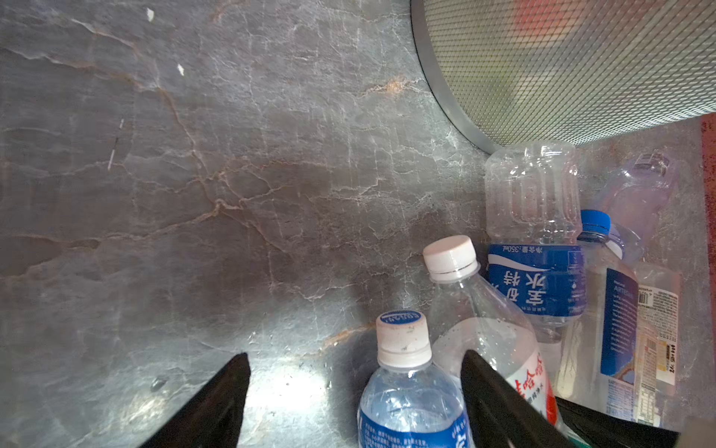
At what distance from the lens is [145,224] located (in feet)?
0.423

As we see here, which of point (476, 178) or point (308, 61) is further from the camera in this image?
point (476, 178)

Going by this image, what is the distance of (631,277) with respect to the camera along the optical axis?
0.207 metres

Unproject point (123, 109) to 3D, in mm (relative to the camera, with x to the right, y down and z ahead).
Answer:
(-119, -54, 129)

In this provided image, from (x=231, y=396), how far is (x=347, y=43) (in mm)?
206

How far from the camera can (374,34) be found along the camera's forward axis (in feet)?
0.642

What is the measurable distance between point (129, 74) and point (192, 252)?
92 millimetres

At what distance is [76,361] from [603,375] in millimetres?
323

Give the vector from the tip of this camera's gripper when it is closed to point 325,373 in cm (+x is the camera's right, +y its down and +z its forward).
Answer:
(-1.8, 4.0, 6.8)

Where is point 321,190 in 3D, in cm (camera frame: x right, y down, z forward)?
(-2.3, -2.0, 16.9)

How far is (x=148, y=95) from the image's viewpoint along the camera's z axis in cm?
13.3

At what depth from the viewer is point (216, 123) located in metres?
0.146

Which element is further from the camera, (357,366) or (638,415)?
(638,415)

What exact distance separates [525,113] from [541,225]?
0.078m

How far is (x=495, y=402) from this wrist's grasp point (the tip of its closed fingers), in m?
0.047

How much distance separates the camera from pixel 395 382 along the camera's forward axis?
0.139m

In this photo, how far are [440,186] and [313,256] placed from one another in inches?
4.77

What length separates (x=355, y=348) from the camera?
0.172 m

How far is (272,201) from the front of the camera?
15.6cm

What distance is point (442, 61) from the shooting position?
7.68 inches

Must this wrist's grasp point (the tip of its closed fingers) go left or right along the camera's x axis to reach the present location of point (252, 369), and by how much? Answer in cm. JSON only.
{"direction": "left", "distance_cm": 5.8}

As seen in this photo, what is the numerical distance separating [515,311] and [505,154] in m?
0.113

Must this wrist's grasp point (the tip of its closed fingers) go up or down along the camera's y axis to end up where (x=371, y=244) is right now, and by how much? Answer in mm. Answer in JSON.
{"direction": "up", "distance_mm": 36}

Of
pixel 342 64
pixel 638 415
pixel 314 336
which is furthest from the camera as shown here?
pixel 638 415

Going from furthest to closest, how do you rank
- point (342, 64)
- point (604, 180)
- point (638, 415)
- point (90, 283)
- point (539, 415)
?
point (604, 180), point (638, 415), point (342, 64), point (90, 283), point (539, 415)

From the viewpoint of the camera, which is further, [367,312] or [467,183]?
[467,183]

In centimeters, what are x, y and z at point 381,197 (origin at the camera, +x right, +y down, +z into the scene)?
(1.9, -1.7, 18.8)
